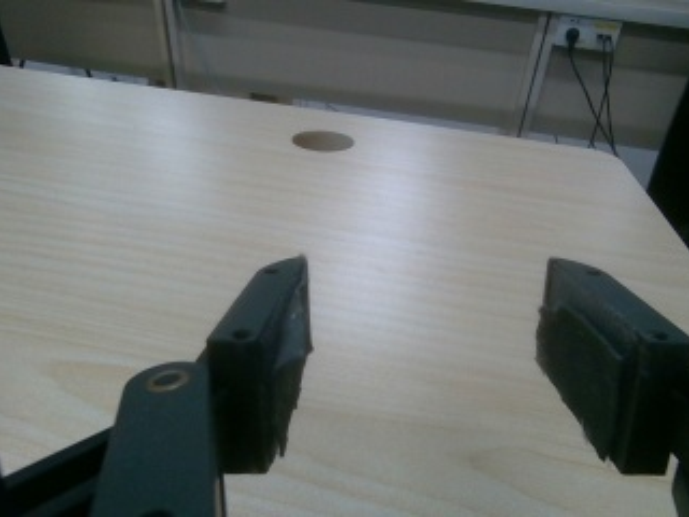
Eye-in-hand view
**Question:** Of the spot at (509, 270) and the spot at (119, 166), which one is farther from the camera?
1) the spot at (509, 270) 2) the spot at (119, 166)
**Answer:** 2

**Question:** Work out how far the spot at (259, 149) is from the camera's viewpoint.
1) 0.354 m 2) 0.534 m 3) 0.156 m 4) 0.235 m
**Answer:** 1

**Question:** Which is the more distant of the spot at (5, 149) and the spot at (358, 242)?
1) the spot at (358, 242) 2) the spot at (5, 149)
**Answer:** 2

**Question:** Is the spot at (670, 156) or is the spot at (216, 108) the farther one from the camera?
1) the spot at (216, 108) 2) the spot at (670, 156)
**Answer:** 2

